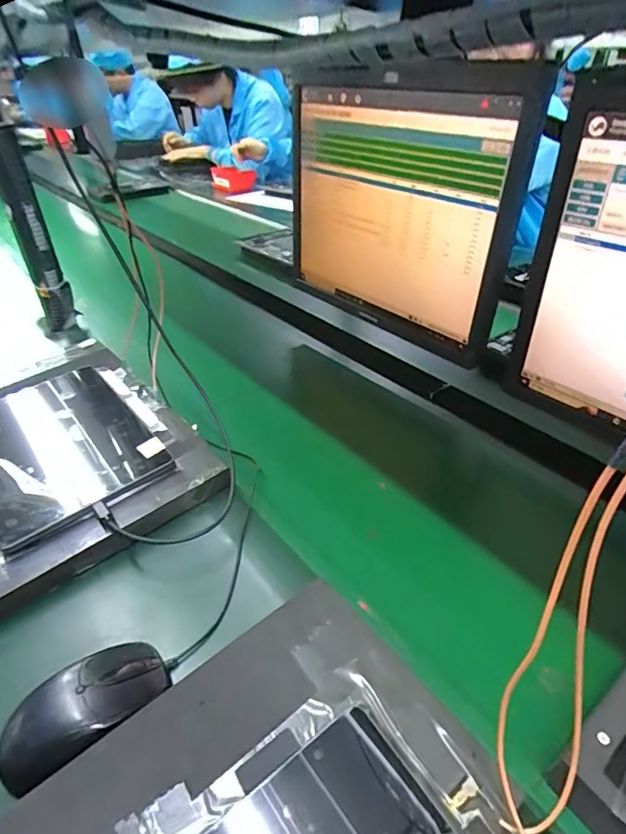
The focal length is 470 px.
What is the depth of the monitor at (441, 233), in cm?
60.4
